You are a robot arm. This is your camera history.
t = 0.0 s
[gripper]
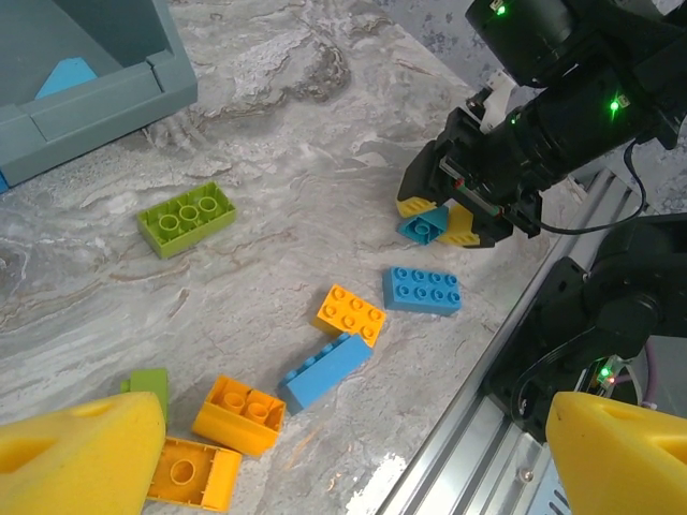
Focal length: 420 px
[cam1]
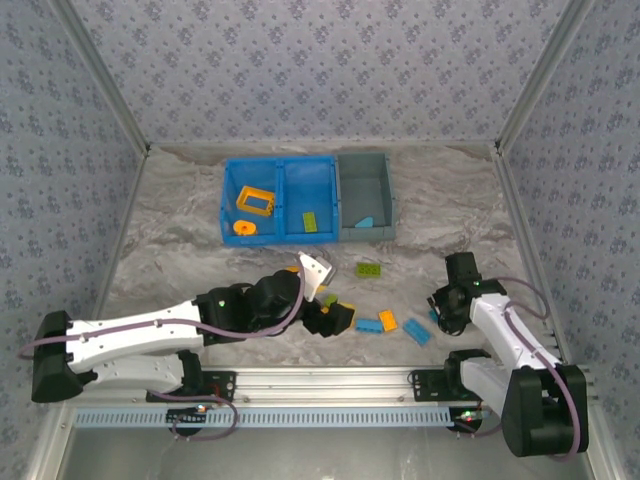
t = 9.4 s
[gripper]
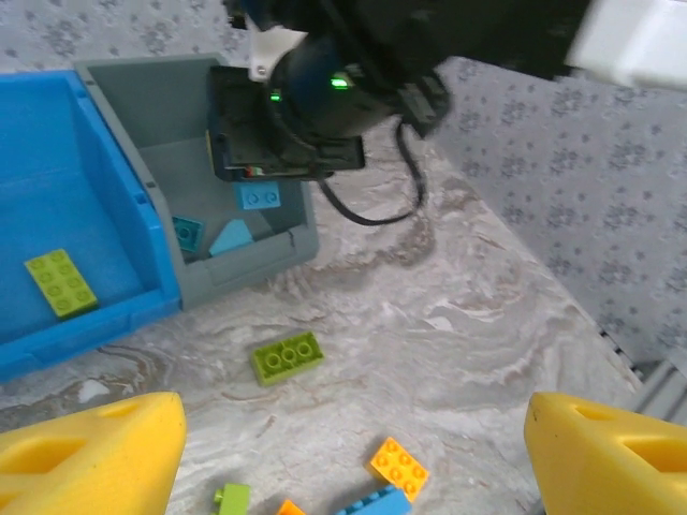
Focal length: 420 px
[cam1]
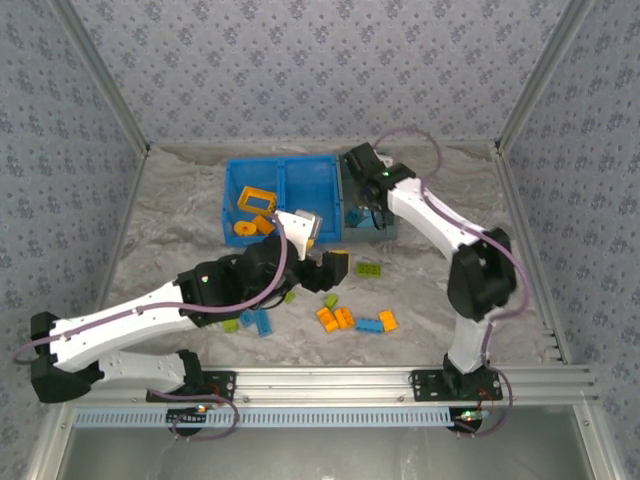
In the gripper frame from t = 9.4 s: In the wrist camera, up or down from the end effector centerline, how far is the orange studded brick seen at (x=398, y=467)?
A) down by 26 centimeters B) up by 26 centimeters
A
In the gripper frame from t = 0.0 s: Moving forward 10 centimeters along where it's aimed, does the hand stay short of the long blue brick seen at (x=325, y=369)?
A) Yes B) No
A
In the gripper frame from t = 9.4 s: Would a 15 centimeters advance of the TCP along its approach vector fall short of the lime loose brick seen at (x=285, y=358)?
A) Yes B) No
A
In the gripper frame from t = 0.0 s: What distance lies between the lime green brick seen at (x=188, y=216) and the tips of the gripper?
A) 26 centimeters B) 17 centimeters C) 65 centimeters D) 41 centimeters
A
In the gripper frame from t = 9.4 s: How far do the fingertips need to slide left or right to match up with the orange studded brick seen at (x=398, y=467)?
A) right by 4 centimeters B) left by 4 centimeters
A
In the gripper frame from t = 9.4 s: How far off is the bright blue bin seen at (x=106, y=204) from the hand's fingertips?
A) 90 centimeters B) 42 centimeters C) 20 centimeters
B
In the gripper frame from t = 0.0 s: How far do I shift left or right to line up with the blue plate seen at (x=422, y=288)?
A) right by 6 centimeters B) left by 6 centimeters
A
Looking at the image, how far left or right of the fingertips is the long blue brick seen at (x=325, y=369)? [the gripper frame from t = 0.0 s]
left by 2 centimeters
